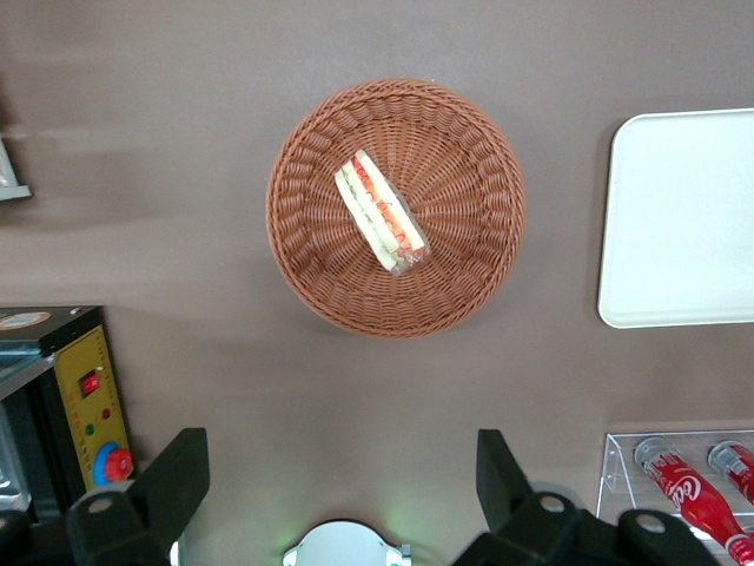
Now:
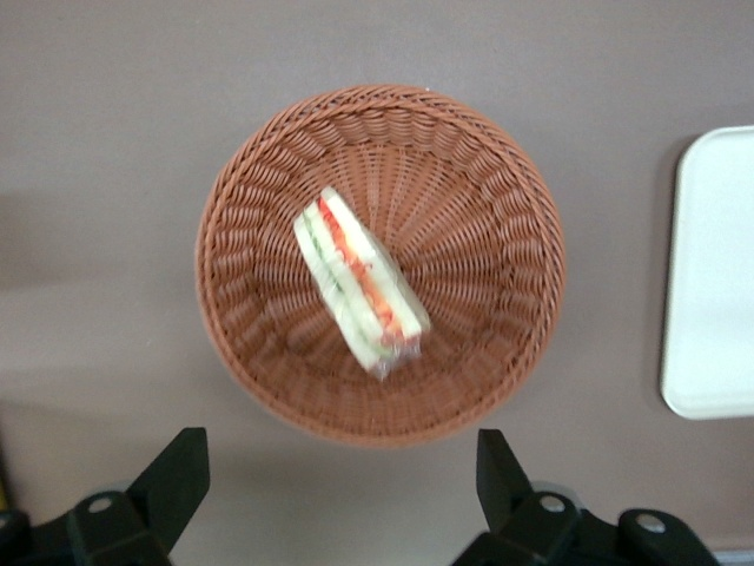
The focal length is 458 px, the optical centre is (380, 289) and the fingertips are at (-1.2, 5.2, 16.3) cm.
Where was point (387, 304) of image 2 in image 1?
[401, 228]
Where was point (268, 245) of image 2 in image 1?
[314, 192]
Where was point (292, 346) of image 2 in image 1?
[329, 266]
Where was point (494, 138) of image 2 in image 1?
[478, 118]
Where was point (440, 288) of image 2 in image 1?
[437, 226]
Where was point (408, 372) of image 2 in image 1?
[412, 288]
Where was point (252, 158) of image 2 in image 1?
[310, 128]
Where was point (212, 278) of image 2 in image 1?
[277, 213]
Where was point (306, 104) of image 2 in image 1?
[349, 91]
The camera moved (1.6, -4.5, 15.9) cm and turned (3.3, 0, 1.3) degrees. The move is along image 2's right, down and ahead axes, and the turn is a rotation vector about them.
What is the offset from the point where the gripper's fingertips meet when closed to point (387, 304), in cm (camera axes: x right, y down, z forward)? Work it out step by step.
Match in image 1: (401, 228)
Lens distortion: small
With the camera's turn undone = (401, 228) rotated by (-3.3, 0, -1.3) degrees = (400, 254)
Shift in y = 254 − 304 = -50 px
Pixels from centre = 254 − 289 = -35 px
Depth = (focal length × move down − pixels from centre × move ahead) ÷ shift = (458 × (-4.5) − (-35) × 15.9) ÷ (-50) = (-2061 − (-556.5)) ÷ (-50) = -1504.5 ÷ (-50) = 30.1 cm
Right of the camera = (x − centre x) × depth ÷ focal length = (387 − 380) × 30.1 ÷ 458 = 0.5 cm
Down from the camera = (y − centre y) × depth ÷ focal length = (304 − 289) × 30.1 ÷ 458 = 1.0 cm
From the fingertips = (right, down, depth) − fingertips = (0.5, 1.0, 30.1) − (-1.2, 5.2, 16.3) = (1.7, -4.2, 13.8) cm
Is that point where the fingertips would close? no
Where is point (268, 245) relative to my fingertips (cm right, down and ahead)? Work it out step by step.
Match in image 1: (314, 192)
Lens distortion: small
With the camera's turn undone = (314, 192) rotated by (-3.3, 0, -1.3) degrees = (313, 221)
Shift in x = 313 − 268 = 45 px
Pixels from centre = 313 − 380 = -67 px
Depth = (focal length × move right − pixels from centre × move ahead) ÷ shift = (458 × 1.6 − (-67) × 15.9) ÷ 45 = (732.8 − (-1065.3)) ÷ 45 = 1798.1 ÷ 45 = 40.0 cm
Right of the camera = (x − centre x) × depth ÷ focal length = (268 − 380) × 40.0 ÷ 458 = -9.8 cm
Down from the camera = (y − centre y) × depth ÷ focal length = (245 − 289) × 40.0 ÷ 458 = -3.8 cm
From the fingertips = (right, down, depth) − fingertips = (-9.8, -3.8, 40.0) − (-1.2, 5.2, 16.3) = (-8.6, -9.0, 23.7) cm
Is that point where the fingertips would close? no
